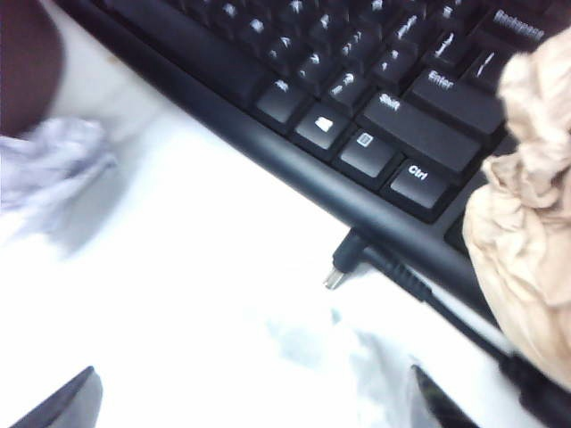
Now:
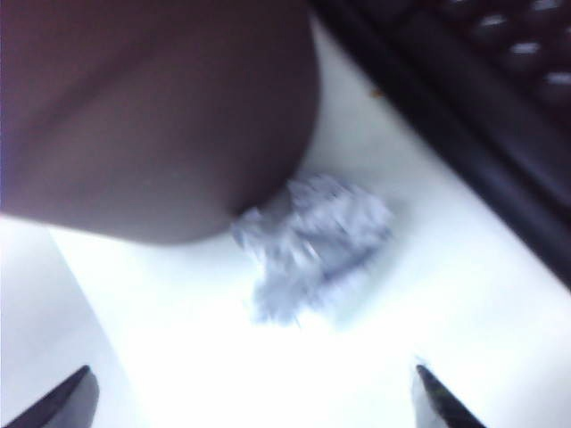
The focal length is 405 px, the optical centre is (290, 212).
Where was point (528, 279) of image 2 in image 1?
[234, 171]
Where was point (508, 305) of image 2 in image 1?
[219, 194]
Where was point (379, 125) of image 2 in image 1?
[115, 81]
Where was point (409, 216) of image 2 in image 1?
[139, 145]
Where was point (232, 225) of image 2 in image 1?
out of view
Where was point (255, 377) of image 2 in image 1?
out of view
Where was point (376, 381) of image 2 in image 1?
[107, 287]
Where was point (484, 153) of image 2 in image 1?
[183, 78]
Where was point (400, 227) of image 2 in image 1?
[131, 155]
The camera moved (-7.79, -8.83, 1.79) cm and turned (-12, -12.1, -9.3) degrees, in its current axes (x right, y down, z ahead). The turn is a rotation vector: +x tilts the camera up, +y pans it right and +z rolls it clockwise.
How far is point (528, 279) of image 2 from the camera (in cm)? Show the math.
Same point in image 1: (234, 171)
Lens distortion: small
Corrected for the turn = (234, 171) rotated by (12, 12.1, 9.3) degrees = (334, 81)
Shift in y = 81 - 279 = -198 px
Pixels from centre = 81 - 212 = -131 px
Depth = (focal length * move down - pixels from centre * move ahead) / shift = (405 * (-8.83) - (-131) * 1.79) / (-198) = (-3576.15 - (-234.49)) / (-198) = -3341.66 / (-198) = 16.9 cm
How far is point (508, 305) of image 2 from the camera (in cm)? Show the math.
Same point in image 1: (219, 194)
Lens distortion: small
Corrected for the turn = (219, 194) rotated by (12, 12.1, 9.3) degrees = (315, 103)
Shift in y = 103 - 305 = -202 px
Pixels from centre = 103 - 212 = -109 px
Depth = (focal length * move down - pixels from centre * move ahead) / shift = (405 * (-8.83) - (-109) * 1.79) / (-202) = (-3576.15 - (-195.11)) / (-202) = -3381.04 / (-202) = 16.7 cm
